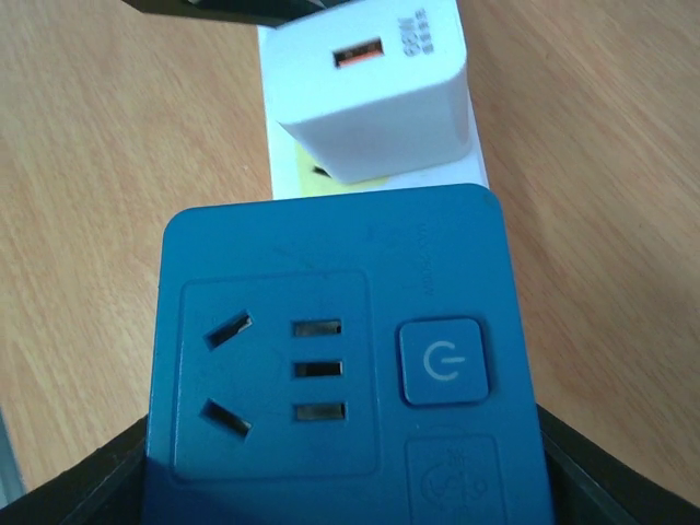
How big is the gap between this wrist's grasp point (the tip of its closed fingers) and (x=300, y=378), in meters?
0.034

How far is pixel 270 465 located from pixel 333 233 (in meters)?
0.037

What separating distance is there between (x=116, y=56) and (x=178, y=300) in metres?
0.229

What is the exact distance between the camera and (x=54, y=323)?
218 millimetres

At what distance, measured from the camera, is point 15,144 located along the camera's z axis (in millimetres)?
247

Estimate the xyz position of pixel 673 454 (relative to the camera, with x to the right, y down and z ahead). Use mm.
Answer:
(108, 65, 141)

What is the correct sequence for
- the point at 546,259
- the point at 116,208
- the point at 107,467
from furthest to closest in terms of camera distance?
the point at 116,208 > the point at 546,259 > the point at 107,467

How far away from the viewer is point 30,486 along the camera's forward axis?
0.675 feet

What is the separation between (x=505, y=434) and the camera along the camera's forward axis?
62mm

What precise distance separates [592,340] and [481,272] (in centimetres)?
11.1

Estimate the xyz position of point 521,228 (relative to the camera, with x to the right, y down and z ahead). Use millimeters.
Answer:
(67, -12, 166)

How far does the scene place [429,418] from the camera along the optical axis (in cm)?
6.3

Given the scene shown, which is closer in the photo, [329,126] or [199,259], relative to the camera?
[199,259]

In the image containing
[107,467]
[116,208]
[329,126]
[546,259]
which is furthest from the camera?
[116,208]

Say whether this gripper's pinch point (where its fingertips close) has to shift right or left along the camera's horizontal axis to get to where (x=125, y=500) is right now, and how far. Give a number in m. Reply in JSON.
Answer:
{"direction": "left", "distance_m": 0.032}

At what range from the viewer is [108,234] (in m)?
0.218

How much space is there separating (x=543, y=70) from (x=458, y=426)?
16.4 centimetres

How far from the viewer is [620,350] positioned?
15.0cm

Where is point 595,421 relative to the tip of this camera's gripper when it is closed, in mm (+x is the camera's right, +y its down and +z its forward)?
(86, 23, 53)

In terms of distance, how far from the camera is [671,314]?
148 millimetres

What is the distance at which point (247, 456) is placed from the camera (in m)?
0.063

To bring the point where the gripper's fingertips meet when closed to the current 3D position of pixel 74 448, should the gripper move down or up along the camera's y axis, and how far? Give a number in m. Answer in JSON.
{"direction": "down", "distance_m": 0.056}

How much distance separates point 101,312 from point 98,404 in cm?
4.4

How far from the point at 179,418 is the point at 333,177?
0.331 ft

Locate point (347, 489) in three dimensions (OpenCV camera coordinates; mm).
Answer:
(0, 33, 61)

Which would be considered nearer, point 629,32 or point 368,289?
point 368,289
